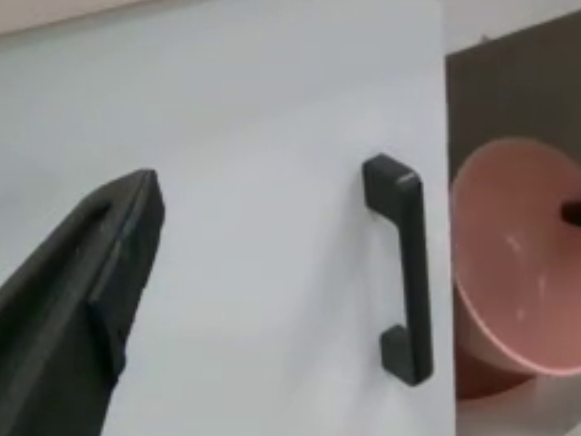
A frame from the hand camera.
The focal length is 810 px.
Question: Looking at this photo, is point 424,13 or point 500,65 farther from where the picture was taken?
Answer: point 500,65

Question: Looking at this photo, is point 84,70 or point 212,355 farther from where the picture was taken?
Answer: point 212,355

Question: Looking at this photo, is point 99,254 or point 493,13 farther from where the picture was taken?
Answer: point 493,13

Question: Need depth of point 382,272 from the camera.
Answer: 332 millimetres

